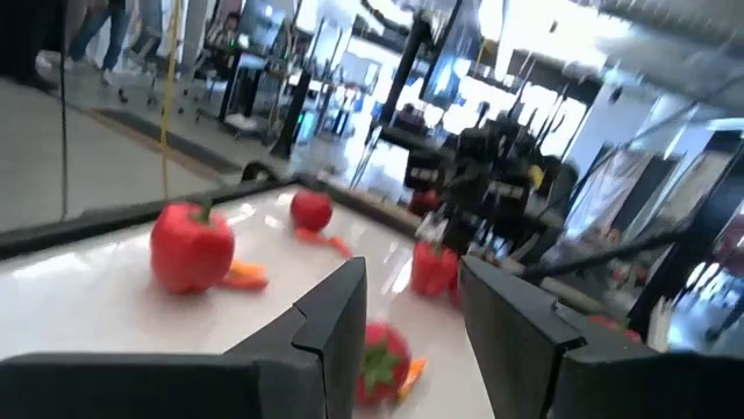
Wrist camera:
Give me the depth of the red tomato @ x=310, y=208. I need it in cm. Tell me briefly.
Approximately 58.7 cm.
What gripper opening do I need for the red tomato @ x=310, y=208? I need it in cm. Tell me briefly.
Looks like 6.2 cm.
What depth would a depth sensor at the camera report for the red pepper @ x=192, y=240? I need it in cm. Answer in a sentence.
I'd say 33.5 cm.
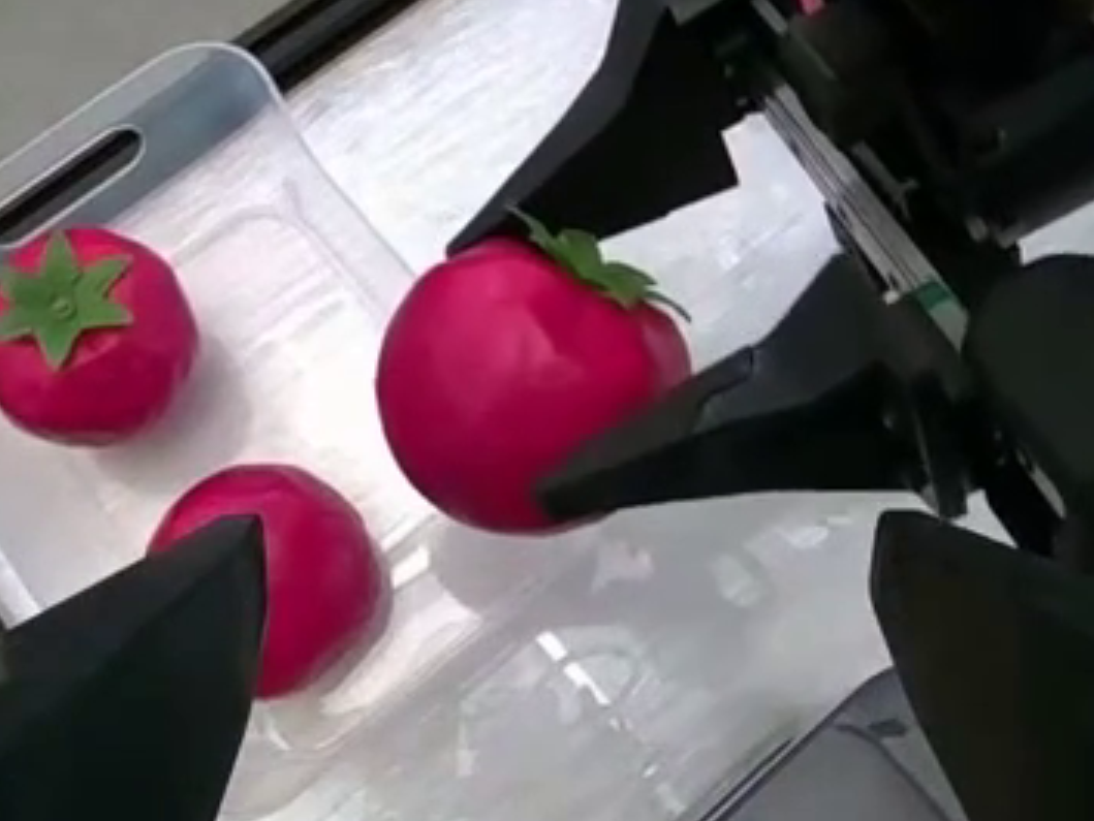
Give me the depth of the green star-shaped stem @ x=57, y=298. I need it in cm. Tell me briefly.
Approximately 29.4 cm.
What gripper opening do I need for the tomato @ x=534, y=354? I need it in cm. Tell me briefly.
Looks like 6.1 cm.
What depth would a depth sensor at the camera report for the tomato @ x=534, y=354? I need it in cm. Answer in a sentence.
I'd say 19.3 cm.
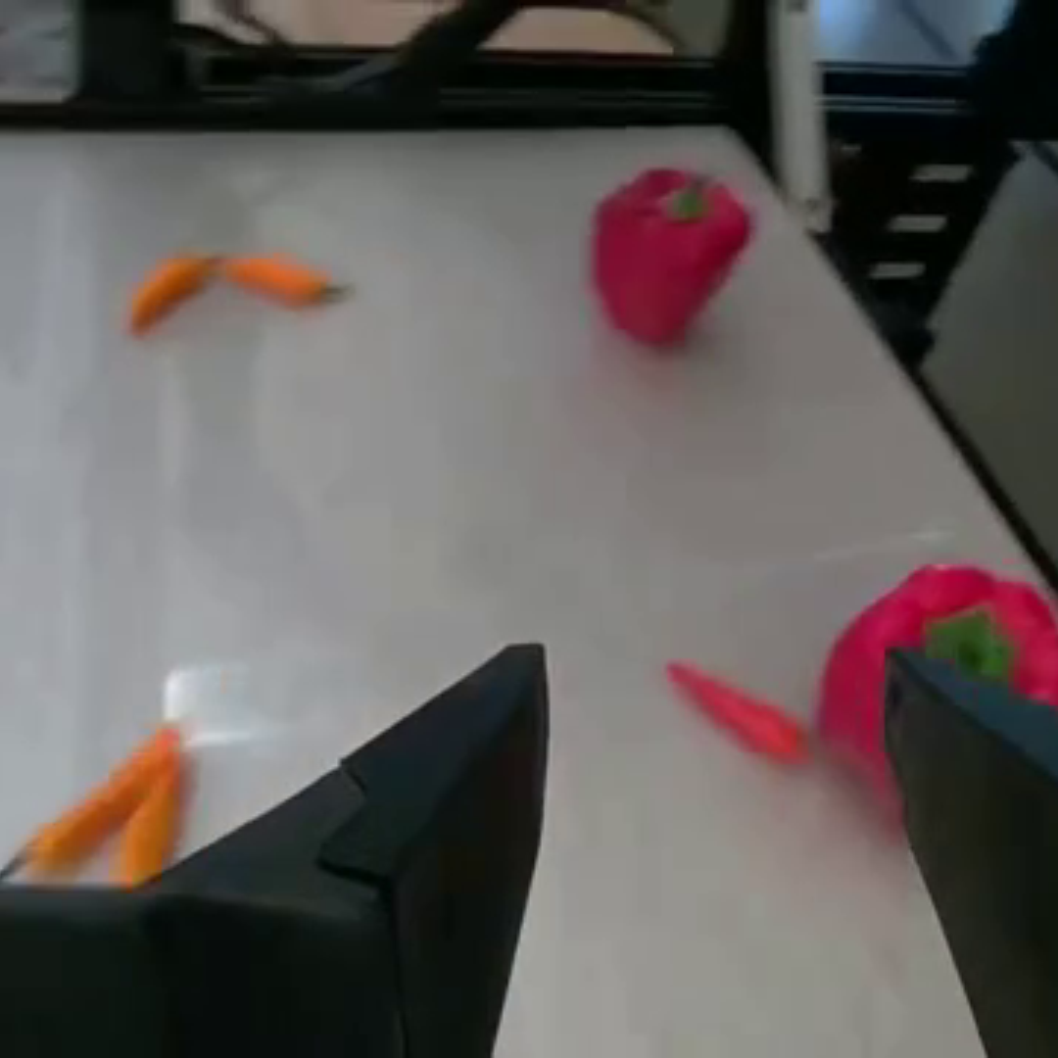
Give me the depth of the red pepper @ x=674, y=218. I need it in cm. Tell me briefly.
Approximately 42.8 cm.
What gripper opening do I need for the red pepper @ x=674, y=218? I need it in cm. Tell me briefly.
Looks like 6.5 cm.
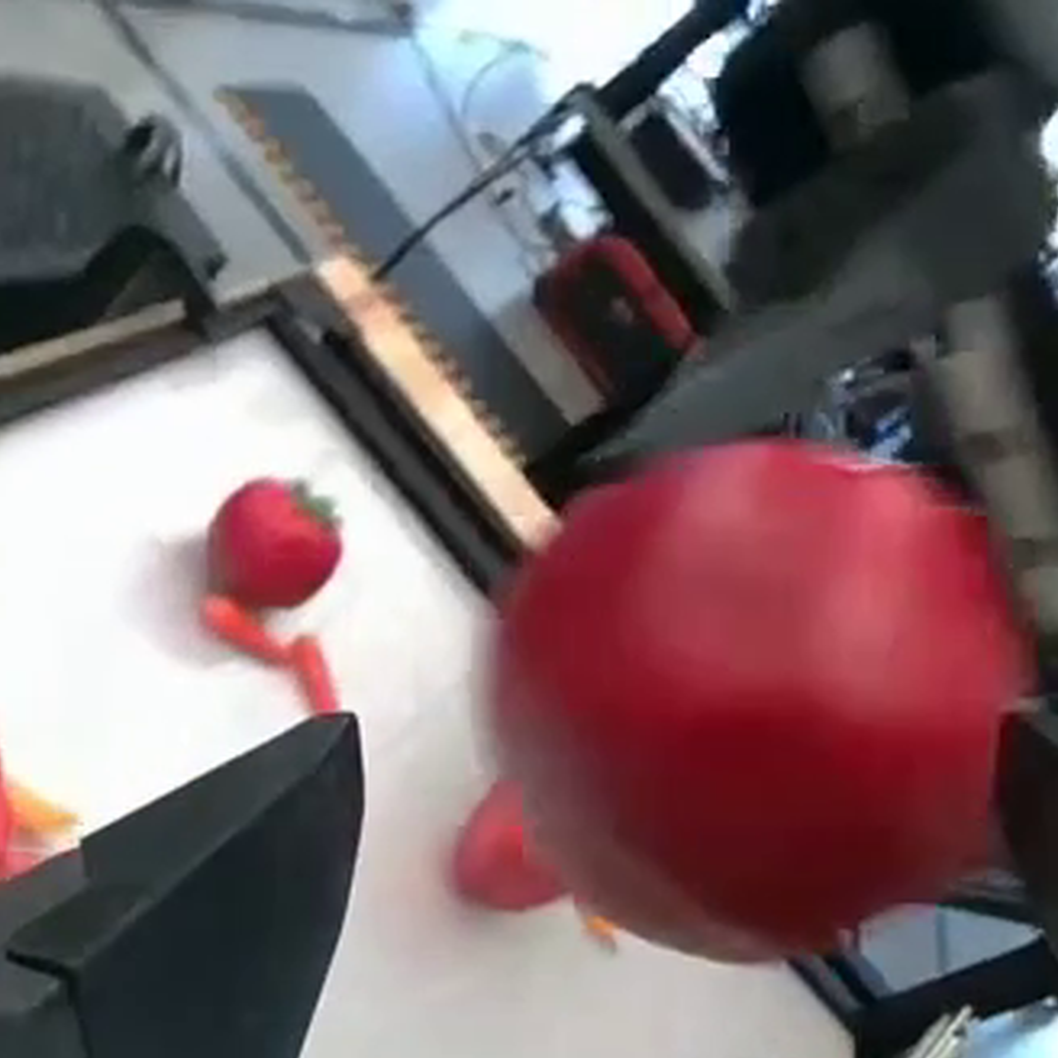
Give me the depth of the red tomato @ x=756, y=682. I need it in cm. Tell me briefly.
Approximately 11.0 cm.
